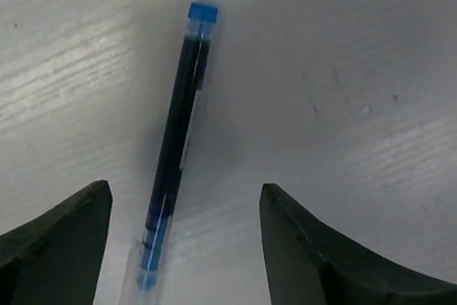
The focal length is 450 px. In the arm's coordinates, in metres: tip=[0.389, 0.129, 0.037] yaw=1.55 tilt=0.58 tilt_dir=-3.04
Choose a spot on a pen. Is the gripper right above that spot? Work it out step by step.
Pen: at (138, 299)
Spot straight below the gripper: (190, 172)
Offset right in the picture ≈ -0.023 m
Offset up in the picture ≈ -0.058 m
Picture right, in the arm's axes = (cos(yaw), sin(yaw)) = (cos(1.55), sin(1.55)) = (0.021, 1.000)
Picture up, in the arm's axes = (-sin(yaw), cos(yaw)) = (-1.000, 0.021)
Move = offset right · picture right + offset up · picture up = -0.023 · (0.021, 1.000) + (-0.058) · (-1.000, 0.021) = (0.058, -0.024) m
Target = tip + move = (0.389, 0.129) + (0.058, -0.024) = (0.447, 0.105) m
Length of the move = √(0.058² + (-0.024)²) = 0.063 m
Lined up (within 0.02 m)? 0.063 ≥ 0.02, so no
